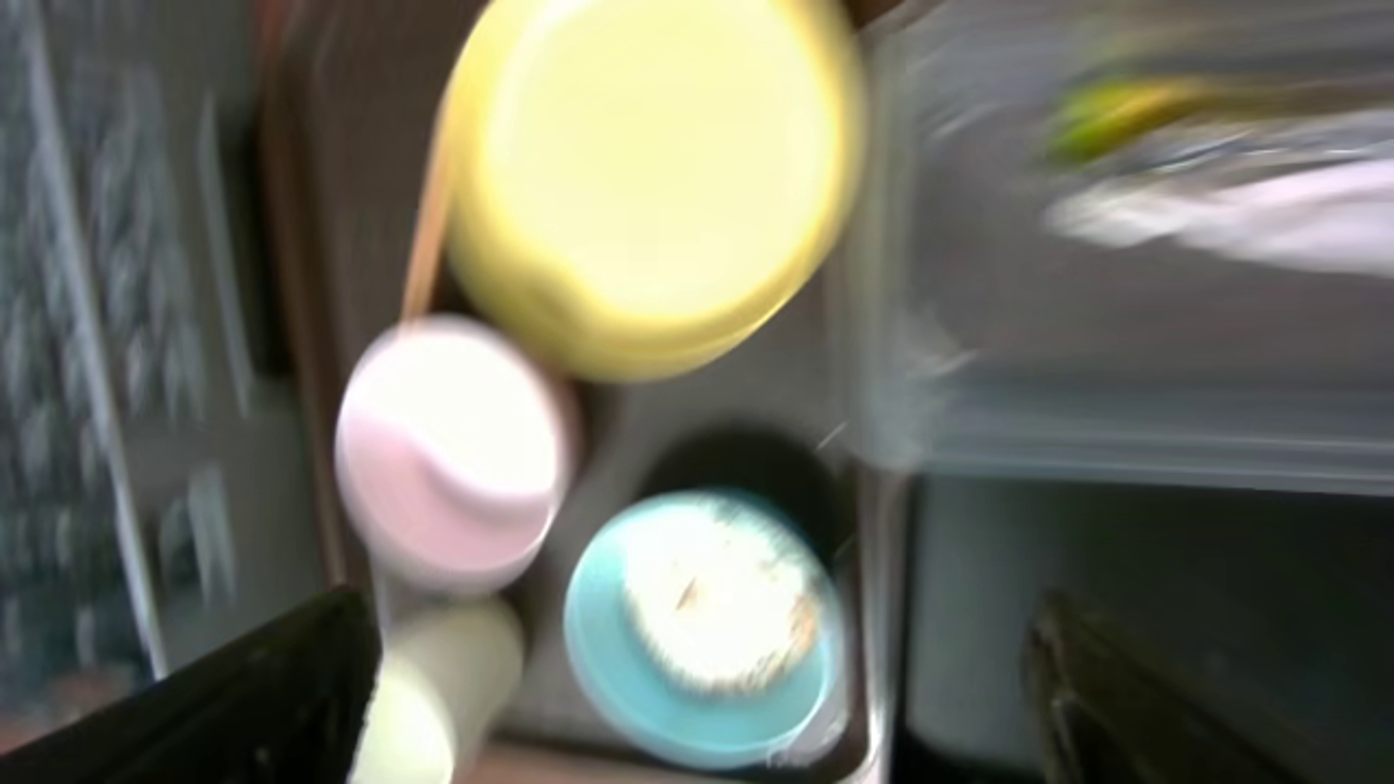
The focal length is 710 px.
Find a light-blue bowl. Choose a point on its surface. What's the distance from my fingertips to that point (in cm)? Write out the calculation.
Where the fingertips would meet: at (689, 648), depth ~ 9.5 cm
Light-blue bowl: at (713, 732), depth ~ 32.9 cm
Ahead = object depth - fingertip depth = 32.9 - 9.5 = 23.4 cm
Right of the fingertips ~ 1.1 cm
Down from the fingertips ~ 12.6 cm
Total distance = sqrt(ahead**2 + right**2 + down**2) = sqrt(23.4**2 + 1.1**2 + 12.6**2) = 26.6 cm
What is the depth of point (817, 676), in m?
0.325
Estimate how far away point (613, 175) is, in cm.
32.7
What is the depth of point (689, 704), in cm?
34.2
